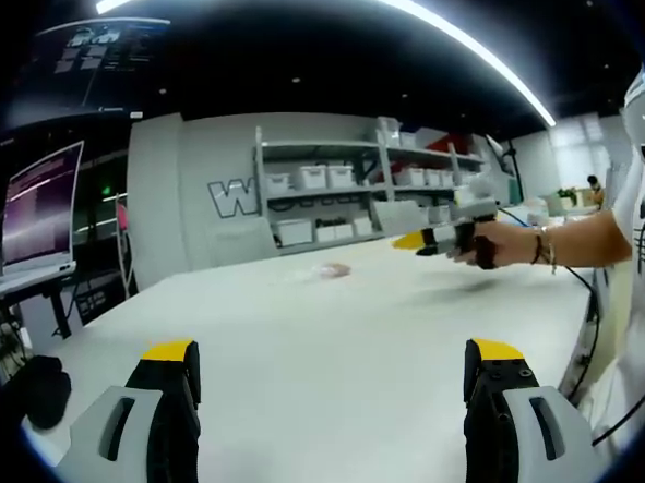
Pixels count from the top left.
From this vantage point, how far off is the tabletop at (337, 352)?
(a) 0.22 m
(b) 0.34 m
a
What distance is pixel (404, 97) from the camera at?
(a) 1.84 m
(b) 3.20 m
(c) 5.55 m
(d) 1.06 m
b
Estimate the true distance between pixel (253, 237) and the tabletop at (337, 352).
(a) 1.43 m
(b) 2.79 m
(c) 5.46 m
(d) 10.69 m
a
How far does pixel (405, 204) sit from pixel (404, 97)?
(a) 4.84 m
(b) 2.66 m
b
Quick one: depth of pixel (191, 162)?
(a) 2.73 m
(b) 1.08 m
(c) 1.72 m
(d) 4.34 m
a
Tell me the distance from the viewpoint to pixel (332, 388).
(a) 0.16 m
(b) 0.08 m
a
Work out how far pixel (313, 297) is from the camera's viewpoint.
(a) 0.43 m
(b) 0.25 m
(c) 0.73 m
a
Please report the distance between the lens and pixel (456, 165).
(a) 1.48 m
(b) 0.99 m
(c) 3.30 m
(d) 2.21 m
c
